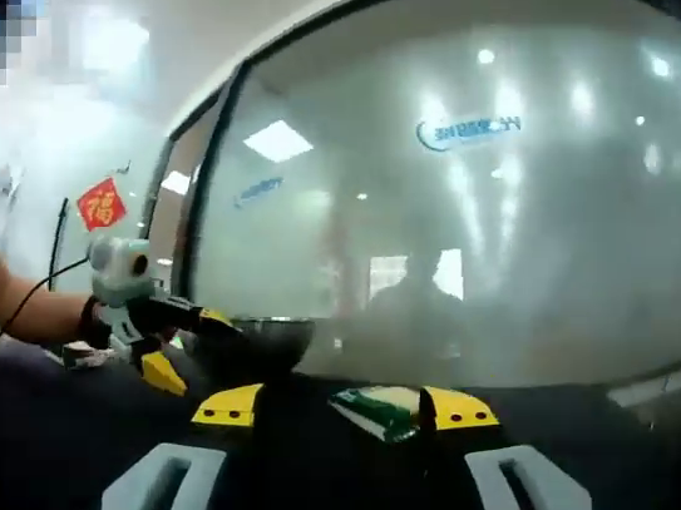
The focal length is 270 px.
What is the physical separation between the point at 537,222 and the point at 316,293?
1.608ft

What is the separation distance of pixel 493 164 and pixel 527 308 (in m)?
0.28

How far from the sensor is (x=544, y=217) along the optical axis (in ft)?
1.21

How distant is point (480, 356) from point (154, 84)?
2.42 m

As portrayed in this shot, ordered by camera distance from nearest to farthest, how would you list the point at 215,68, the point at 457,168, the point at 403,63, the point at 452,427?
1. the point at 452,427
2. the point at 457,168
3. the point at 403,63
4. the point at 215,68

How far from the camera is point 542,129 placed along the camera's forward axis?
0.38 m

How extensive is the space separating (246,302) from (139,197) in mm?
1558

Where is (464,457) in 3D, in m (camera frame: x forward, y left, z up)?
(0.049, -0.033, -0.054)

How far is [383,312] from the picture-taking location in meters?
0.51

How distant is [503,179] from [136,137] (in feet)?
7.67

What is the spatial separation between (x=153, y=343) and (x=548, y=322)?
547mm

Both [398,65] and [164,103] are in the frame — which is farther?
[164,103]

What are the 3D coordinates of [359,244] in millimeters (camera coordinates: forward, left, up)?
(569, -40, 22)

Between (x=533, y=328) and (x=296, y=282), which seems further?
(x=296, y=282)

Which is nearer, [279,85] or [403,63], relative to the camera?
[403,63]

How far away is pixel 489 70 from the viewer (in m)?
0.46

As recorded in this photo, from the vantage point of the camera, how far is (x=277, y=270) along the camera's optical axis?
691 mm

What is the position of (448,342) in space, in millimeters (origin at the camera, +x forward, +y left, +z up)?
(430, -194, -157)

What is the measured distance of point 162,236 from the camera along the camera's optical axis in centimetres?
145.6

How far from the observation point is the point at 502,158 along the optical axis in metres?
0.43

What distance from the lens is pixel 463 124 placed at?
1.582 feet

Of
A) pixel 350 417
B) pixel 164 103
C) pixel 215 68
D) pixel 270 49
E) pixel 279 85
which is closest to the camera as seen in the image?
pixel 350 417

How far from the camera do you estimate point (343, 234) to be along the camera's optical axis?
59.6 cm
